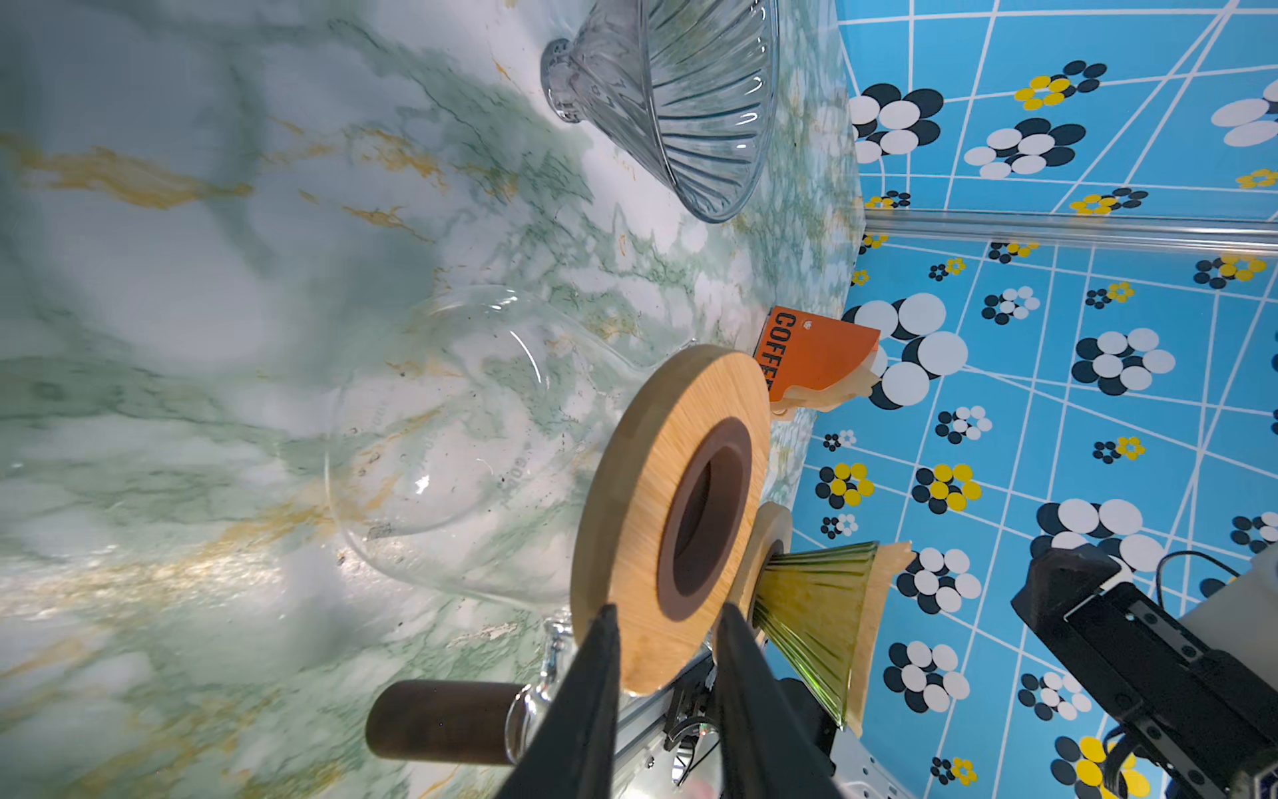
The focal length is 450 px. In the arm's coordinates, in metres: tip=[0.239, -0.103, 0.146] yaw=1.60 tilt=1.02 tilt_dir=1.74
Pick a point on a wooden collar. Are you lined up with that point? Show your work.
Wooden collar: pixel (638, 553)
Going straight down, the gripper lands at: (589, 587)
Gap right in the image ≈ 0.011 m
Gap up in the image ≈ 0.003 m
Image right, in the arm's axes = (cos(yaw), sin(yaw)) = (cos(1.60), sin(1.60)) = (-0.029, 1.000)
Image up, in the arm's axes = (-sin(yaw), cos(yaw)) = (-1.000, -0.029)
Move = gap right × image right + gap up × image up = 0.011 × (-0.029, 1.000) + 0.003 × (-1.000, -0.029) = (-0.003, 0.011) m
New position = tip + move = (0.239, -0.103) + (-0.003, 0.011) = (0.236, -0.092) m
Distance to move = √((-0.003)² + 0.011²) = 0.011 m
Lined up (within 0.02 m)? 0.011 < 0.02, so yes
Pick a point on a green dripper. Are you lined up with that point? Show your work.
Green dripper: pixel (809, 610)
Going straight down, the gripper lands at: (589, 587)
Gap right in the image ≈ 0.138 m
Gap up in the image ≈ -0.117 m
Image right, in the arm's axes = (cos(yaw), sin(yaw)) = (cos(1.60), sin(1.60)) = (-0.029, 1.000)
Image up, in the arm's axes = (-sin(yaw), cos(yaw)) = (-1.000, -0.029)
Move = gap right × image right + gap up × image up = 0.138 × (-0.029, 1.000) + (-0.117) × (-1.000, -0.029) = (0.113, 0.141) m
New position = tip + move = (0.239, -0.103) + (0.113, 0.141) = (0.352, 0.038) m
Distance to move = √(0.113² + 0.141²) = 0.181 m
Lined up (within 0.02 m)? 0.181 ≥ 0.02, so no
